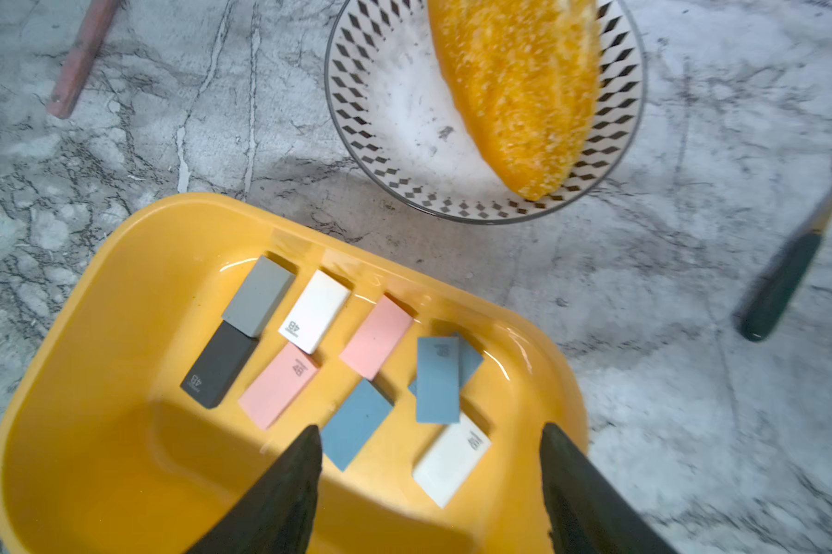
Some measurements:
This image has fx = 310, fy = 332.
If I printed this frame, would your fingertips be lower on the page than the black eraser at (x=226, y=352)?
Yes.
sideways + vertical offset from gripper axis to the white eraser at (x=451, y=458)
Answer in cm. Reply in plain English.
The alignment correction needed for the white eraser at (x=451, y=458) in the end effector's frame is 1.0cm to the right and 8.3cm down.
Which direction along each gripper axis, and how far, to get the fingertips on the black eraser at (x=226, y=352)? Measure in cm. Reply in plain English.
The fingertips will meet the black eraser at (x=226, y=352) after a gripper-frame move of 13.3cm to the left, 4.5cm down and 9.1cm forward.
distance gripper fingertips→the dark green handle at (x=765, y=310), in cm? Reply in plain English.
The gap from the gripper tips to the dark green handle at (x=765, y=310) is around 23.8cm.
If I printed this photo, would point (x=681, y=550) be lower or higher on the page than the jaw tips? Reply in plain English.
Point (x=681, y=550) is lower in the photo.
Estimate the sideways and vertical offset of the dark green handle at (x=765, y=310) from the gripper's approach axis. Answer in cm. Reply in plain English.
To center the dark green handle at (x=765, y=310) on the tool axis, the gripper moves 21.2cm to the right and 2.3cm down.
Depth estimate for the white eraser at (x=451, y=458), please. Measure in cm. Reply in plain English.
The camera sees the white eraser at (x=451, y=458) at a depth of 17.9cm.
